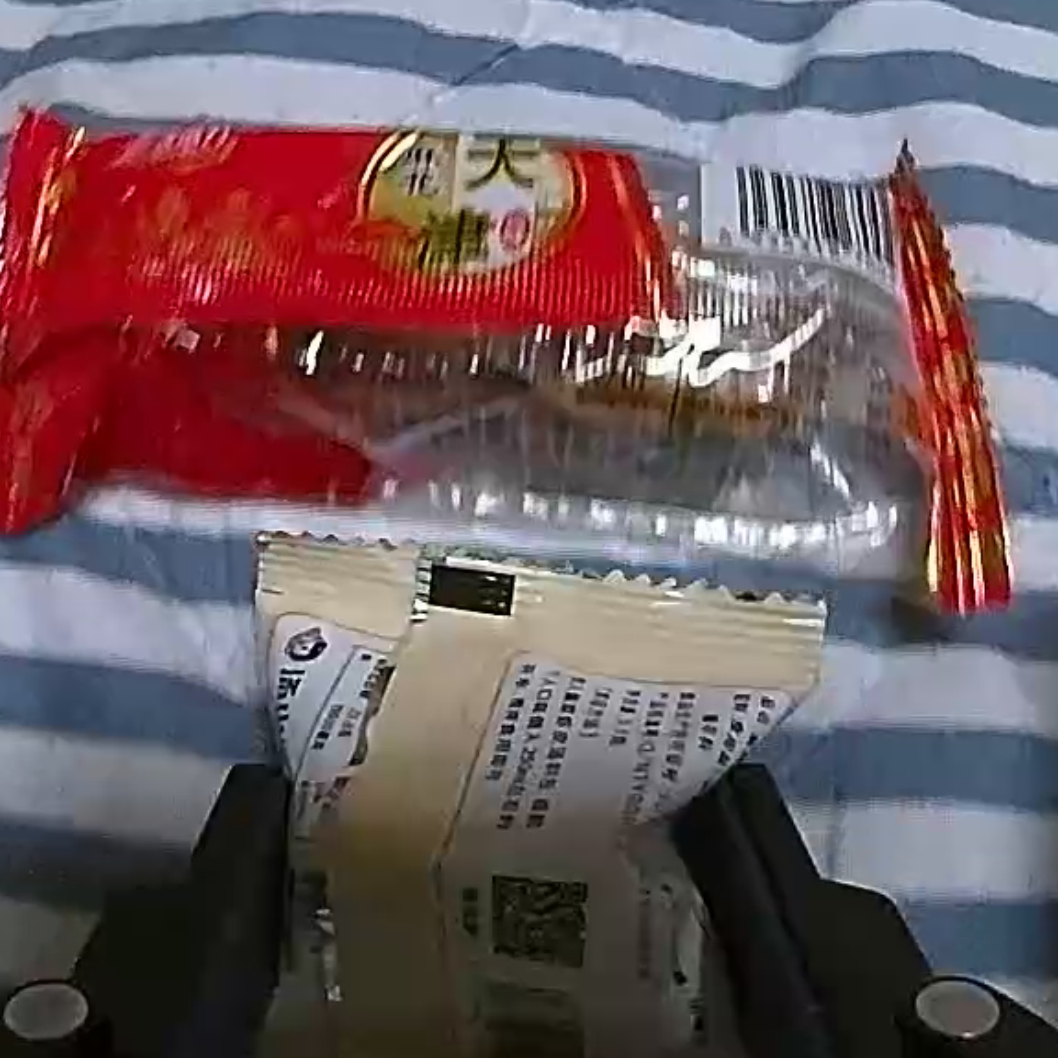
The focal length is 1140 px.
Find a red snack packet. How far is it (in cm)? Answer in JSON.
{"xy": [427, 320], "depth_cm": 12.2}
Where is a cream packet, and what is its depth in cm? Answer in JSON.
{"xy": [498, 735], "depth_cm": 10.7}
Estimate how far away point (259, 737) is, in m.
0.13
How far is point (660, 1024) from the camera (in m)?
0.11
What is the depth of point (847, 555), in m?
0.13
